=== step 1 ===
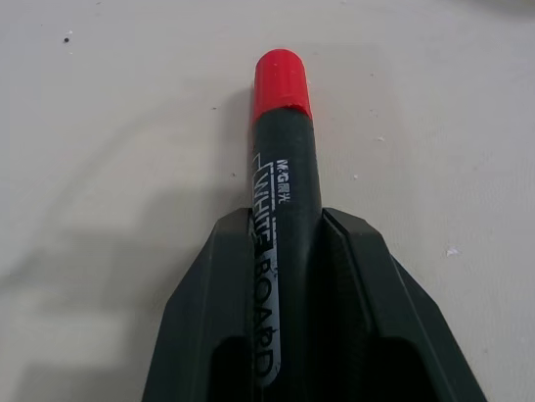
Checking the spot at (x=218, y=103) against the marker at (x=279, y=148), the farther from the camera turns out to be the spot at (x=218, y=103).
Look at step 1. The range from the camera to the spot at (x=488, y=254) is 3.9 inches.
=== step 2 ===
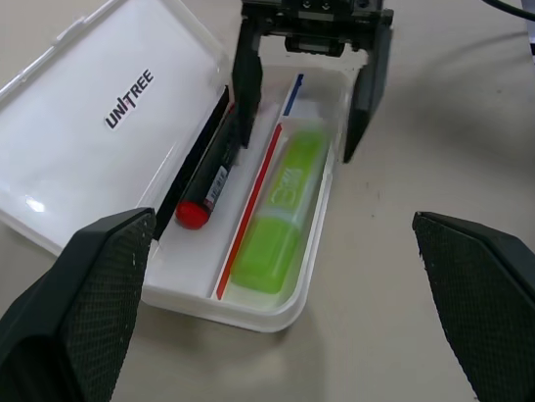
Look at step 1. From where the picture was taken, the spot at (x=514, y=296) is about 3.6 inches away.
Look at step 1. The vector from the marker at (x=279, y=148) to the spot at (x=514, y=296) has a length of 2.6 inches.
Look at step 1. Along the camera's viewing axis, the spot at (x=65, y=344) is 3.6 inches out.
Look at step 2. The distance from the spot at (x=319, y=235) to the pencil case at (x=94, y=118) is 5.4 inches.
